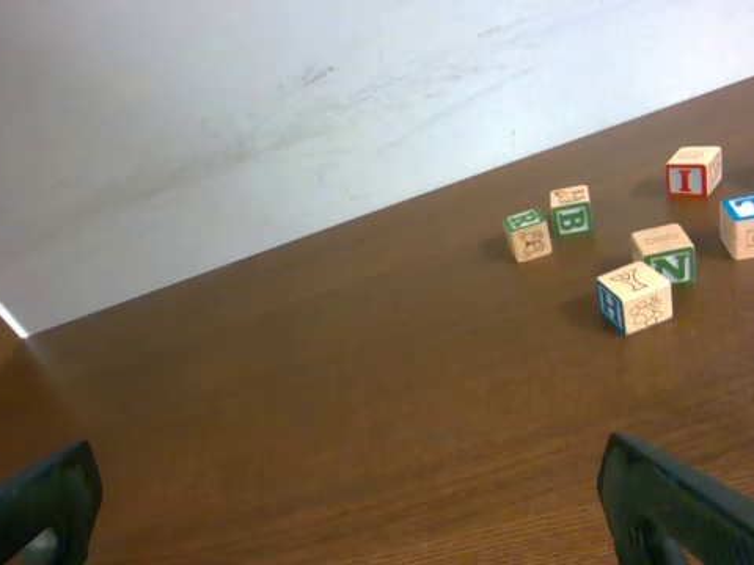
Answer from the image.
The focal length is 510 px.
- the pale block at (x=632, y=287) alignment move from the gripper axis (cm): 17.0 to the right and 6.6 down
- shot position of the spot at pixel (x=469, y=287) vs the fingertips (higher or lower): higher
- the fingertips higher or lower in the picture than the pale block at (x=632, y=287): lower
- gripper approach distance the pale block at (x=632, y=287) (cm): 20.6
